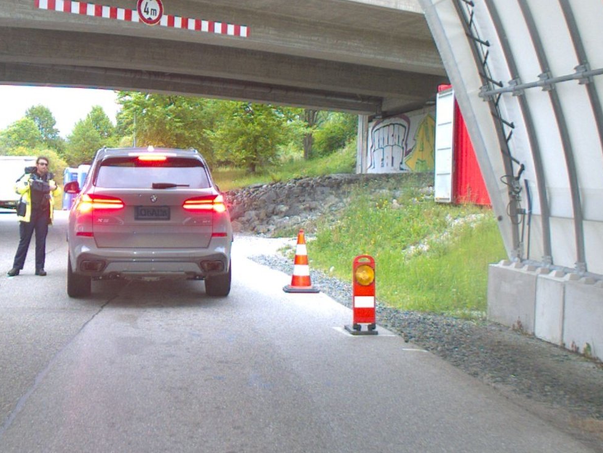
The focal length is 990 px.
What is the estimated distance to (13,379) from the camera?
23.7ft

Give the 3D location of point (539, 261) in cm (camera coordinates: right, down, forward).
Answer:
(255, 35, 1102)

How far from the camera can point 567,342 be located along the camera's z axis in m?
9.66

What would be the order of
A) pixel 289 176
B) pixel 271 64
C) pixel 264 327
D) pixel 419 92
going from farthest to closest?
pixel 289 176, pixel 419 92, pixel 271 64, pixel 264 327

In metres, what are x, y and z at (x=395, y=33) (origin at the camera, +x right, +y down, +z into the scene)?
(2.71, -5.31, 28.80)

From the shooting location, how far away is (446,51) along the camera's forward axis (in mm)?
11170

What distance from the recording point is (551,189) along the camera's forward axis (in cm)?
1055

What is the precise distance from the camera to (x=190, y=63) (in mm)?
30389

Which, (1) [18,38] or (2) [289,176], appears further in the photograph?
(2) [289,176]

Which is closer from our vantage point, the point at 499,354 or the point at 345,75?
the point at 499,354

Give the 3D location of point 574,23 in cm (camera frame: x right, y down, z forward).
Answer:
(241, -172, 901)

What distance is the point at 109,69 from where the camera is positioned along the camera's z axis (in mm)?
33585

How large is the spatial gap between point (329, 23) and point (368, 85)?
8.14 m

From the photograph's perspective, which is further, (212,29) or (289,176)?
(289,176)

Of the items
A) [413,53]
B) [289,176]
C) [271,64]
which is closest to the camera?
[413,53]

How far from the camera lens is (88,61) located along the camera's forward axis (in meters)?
28.1

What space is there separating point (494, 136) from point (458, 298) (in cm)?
233

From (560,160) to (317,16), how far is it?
1698 cm

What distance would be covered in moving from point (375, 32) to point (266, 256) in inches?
447

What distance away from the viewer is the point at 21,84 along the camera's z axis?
32425 mm

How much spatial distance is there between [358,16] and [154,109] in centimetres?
2525

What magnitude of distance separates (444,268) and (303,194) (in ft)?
68.1

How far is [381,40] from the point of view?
28433mm
